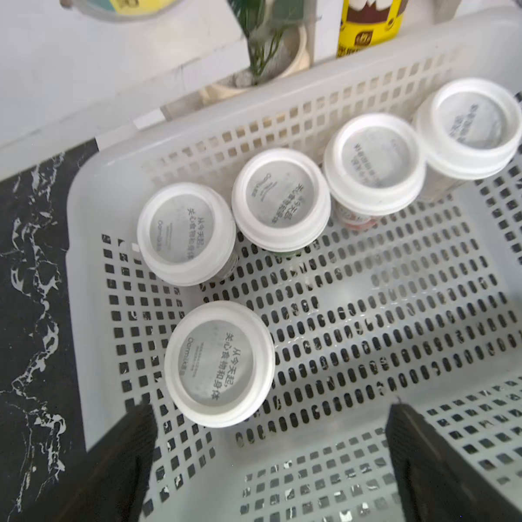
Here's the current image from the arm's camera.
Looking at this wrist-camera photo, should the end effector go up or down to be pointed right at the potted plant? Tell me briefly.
Move up in the image.
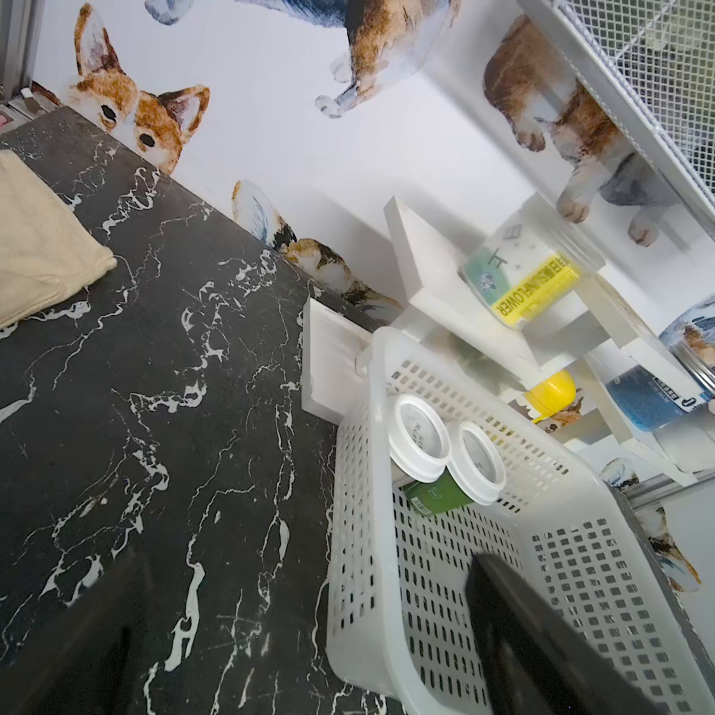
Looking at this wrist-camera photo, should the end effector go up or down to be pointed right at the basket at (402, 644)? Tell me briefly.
Move down in the image.
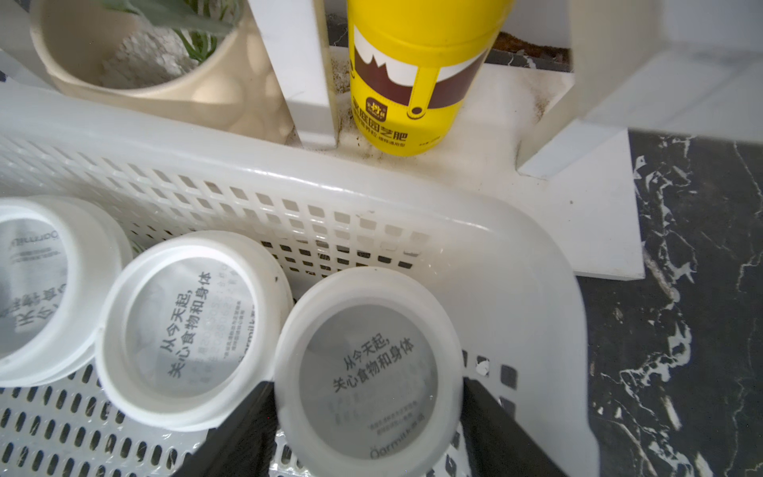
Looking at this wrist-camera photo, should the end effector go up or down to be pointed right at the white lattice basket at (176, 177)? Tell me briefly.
Move up in the image.
